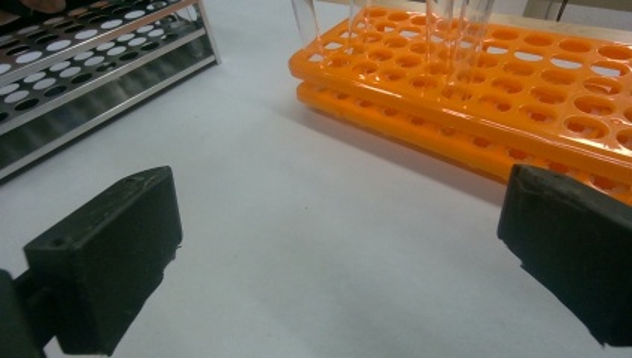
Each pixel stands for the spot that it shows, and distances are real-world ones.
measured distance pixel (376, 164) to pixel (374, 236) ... 6 centimeters
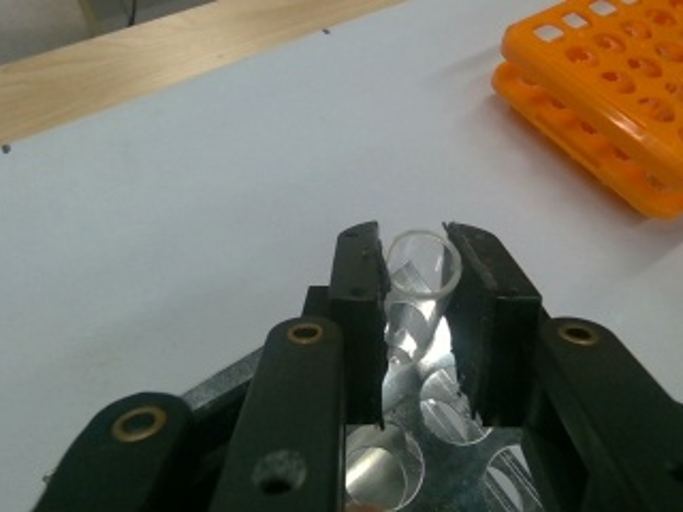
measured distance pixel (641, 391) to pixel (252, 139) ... 23 centimeters
